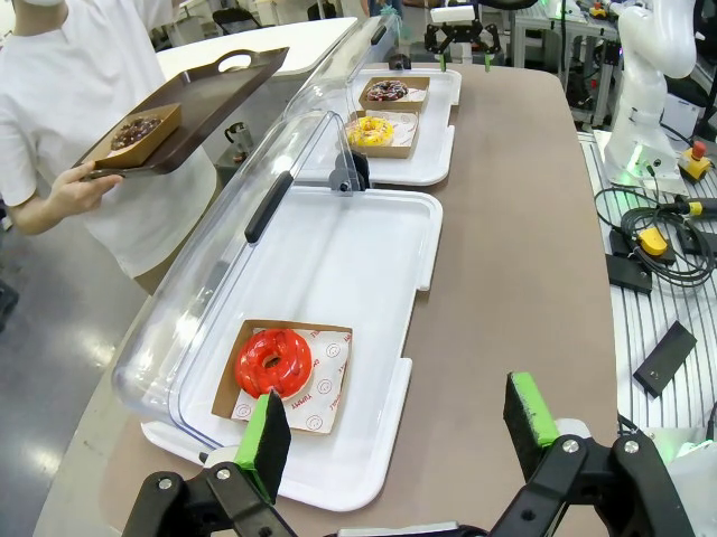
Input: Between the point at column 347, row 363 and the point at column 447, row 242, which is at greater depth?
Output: The point at column 447, row 242
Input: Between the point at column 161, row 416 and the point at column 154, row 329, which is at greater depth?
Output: The point at column 154, row 329
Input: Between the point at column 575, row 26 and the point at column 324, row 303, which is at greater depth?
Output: The point at column 575, row 26
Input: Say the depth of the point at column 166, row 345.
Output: Approx. 31.9 centimeters
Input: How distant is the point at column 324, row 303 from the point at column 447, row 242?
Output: Approx. 19.7 centimeters
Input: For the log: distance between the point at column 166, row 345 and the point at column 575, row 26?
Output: Approx. 233.7 centimeters
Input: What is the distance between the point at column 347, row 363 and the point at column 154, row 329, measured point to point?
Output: Approx. 21.3 centimeters
